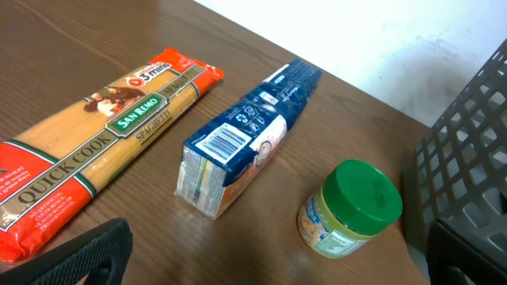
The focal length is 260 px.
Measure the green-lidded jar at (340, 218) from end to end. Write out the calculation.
Physical size ~ 9.9 cm
Edges: (312, 247), (384, 175)
Apparent size = sqrt((384 - 312)**2 + (247 - 175)**2) = 102 px
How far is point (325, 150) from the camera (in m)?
0.385
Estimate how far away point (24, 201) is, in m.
0.180
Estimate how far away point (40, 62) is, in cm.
32.3
